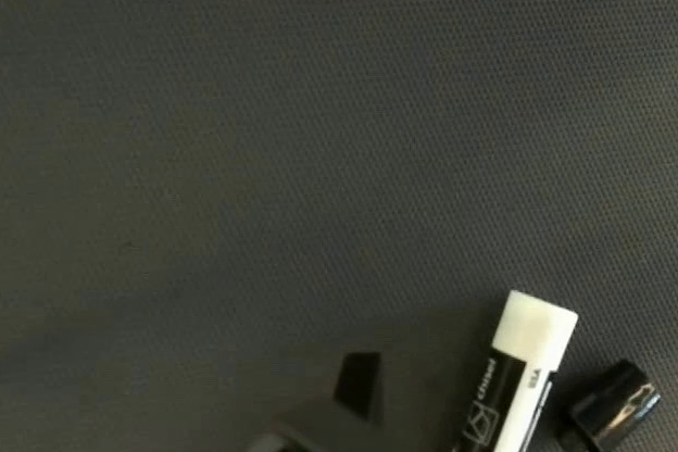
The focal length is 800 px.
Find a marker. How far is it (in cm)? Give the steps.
Location: (534, 333)
Opposite edges: (476, 385), (541, 410)
Size in pixels = sqrt((541 - 476)^2 + (410 - 385)^2) = 70 px
Real size ≈ 1.9 cm
Depth = focal length * real size / size in pixels = 800 * 1.9 / 70 = 21.7 cm
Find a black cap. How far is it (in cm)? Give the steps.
Location: (620, 396)
Opposite edges: (583, 390), (627, 433)
Size in pixels = sqrt((627 - 583)^2 + (433 - 390)^2) = 62 px
Real size ≈ 1.7 cm
Depth = focal length * real size / size in pixels = 800 * 1.7 / 62 = 21.9 cm
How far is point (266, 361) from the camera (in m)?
0.197
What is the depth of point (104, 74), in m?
0.182
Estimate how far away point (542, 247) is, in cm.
21.6
